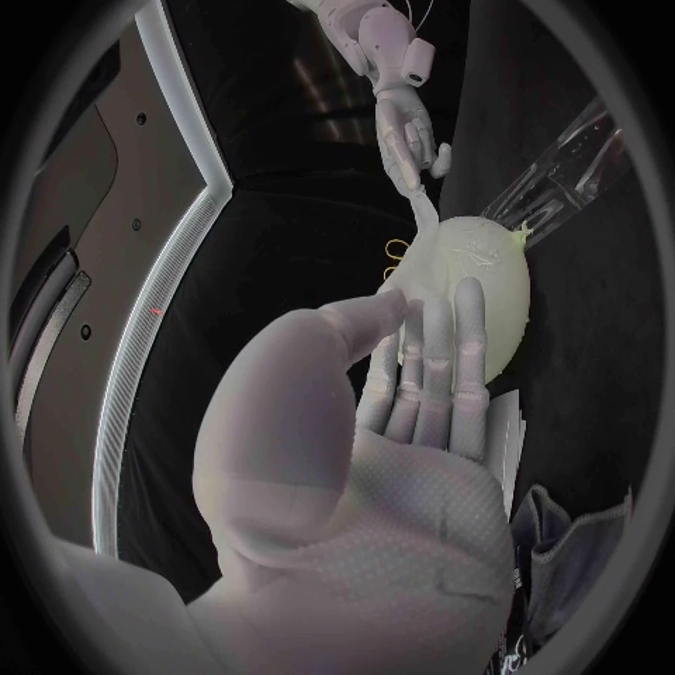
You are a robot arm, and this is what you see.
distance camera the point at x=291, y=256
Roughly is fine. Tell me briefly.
Maybe 105 cm.
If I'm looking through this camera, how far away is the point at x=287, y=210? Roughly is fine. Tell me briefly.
119 cm.
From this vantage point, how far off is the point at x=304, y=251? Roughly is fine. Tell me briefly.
It's 105 cm away.
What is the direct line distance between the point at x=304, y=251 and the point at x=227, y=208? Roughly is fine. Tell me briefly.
They're about 99 cm apart.
